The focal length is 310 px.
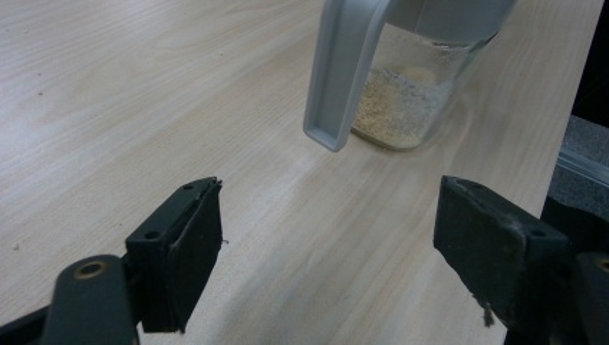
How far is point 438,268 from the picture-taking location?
0.141 m

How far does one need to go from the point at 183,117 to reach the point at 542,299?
7.10 inches

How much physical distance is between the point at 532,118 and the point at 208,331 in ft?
0.768

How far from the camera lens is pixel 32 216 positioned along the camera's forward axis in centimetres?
13.9

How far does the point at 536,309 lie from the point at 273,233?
0.332 feet

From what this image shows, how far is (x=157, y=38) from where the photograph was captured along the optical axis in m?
0.231

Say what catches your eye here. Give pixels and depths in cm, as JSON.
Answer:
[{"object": "jar", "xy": [410, 108], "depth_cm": 15.6}]

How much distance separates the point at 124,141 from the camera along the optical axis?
0.169m

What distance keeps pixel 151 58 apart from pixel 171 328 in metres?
0.201

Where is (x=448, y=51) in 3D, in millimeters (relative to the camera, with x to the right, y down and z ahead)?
(60, -51, 129)

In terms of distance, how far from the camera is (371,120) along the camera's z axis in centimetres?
17.0

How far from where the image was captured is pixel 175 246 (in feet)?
0.220

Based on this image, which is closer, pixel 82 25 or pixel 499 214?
pixel 499 214

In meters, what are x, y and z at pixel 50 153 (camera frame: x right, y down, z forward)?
(-0.132, -0.010, 0.160)

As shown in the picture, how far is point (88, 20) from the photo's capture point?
237 mm

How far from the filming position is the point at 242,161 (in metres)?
0.168

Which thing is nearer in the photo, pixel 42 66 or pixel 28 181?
pixel 28 181

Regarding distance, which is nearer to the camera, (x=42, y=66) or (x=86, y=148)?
(x=86, y=148)
